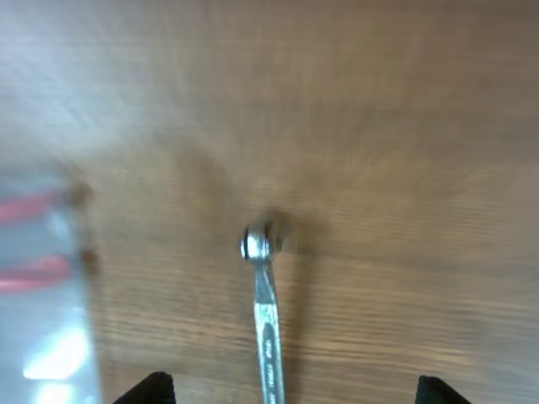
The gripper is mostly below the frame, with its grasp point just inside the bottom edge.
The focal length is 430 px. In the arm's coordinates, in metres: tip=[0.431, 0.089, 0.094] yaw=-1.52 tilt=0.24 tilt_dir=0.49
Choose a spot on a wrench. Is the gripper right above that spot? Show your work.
Wrench: pixel (261, 244)
Going straight down, the gripper lands at: (319, 262)
Offset right in the image ≈ -0.026 m
Offset up in the image ≈ 0.010 m
Image right, in the arm's axes = (cos(yaw), sin(yaw)) = (cos(-1.52), sin(-1.52)) = (0.051, -0.999)
Image up, in the arm's axes = (-sin(yaw), cos(yaw)) = (0.999, 0.051)
Move = offset right · image right + offset up · image up = -0.026 · (0.051, -0.999) + 0.010 · (0.999, 0.051) = (0.009, 0.026) m
Goal = tip + move = (0.431, 0.089) + (0.009, 0.026) = (0.440, 0.115) m
Distance to move = √(0.009² + 0.026²) = 0.028 m
Lined up (within 0.02 m)? 0.028 ≥ 0.02, so no
